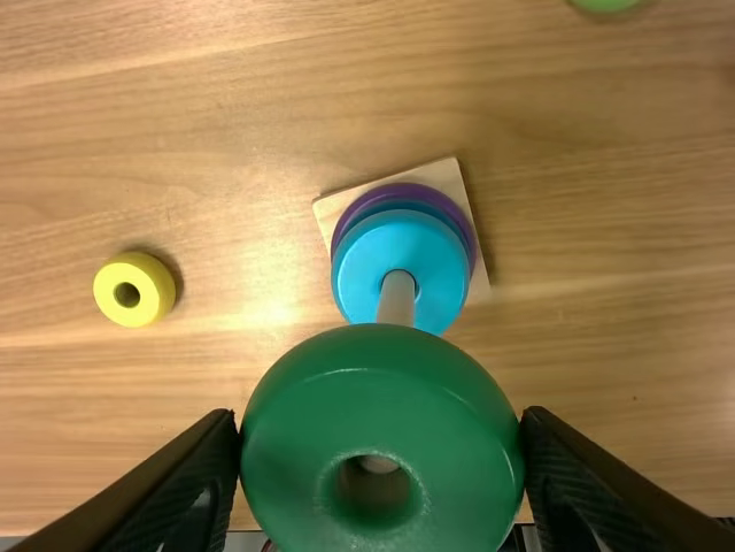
### Which has the larger depth value, the surface at (141,527) or the surface at (53,163)?
Comparing how far the surface at (141,527) and the surface at (53,163) are from the camera, the farther is the surface at (53,163).

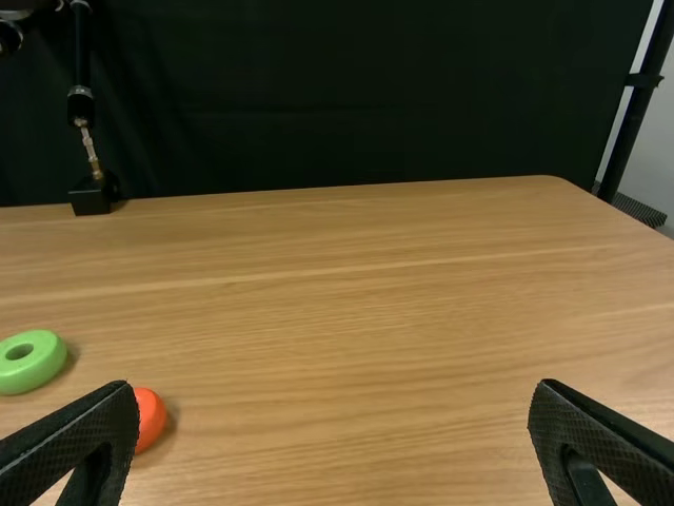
### Which has the larger depth value, the surface at (536,307) or the surface at (436,255)?
Comparing how far the surface at (536,307) and the surface at (436,255) are from the camera, the farther is the surface at (436,255).

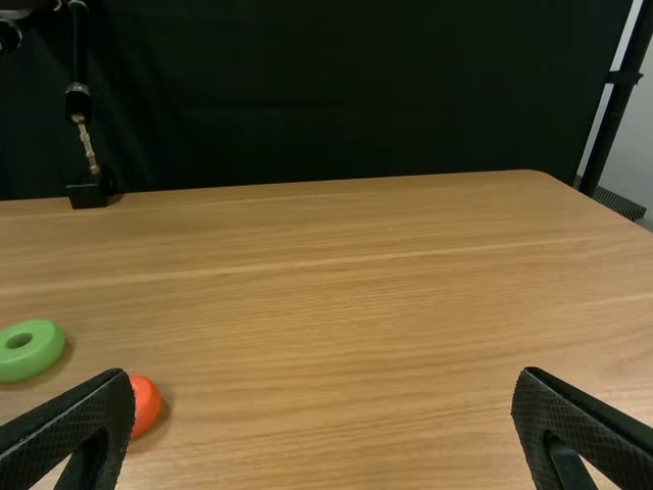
### Which has the larger depth value, the surface at (515,98) or the surface at (306,438)?
Comparing how far the surface at (515,98) and the surface at (306,438) are from the camera, the farther is the surface at (515,98).

